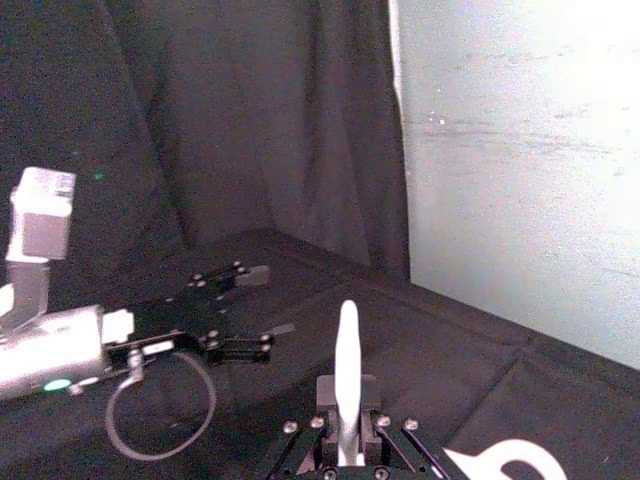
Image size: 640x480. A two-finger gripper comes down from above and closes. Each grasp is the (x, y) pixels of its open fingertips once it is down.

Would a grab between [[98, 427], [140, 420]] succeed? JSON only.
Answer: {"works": true}

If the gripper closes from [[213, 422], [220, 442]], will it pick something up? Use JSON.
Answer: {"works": false, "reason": "off_balance"}

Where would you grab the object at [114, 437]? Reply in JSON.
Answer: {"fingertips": [[177, 442], [183, 468]]}

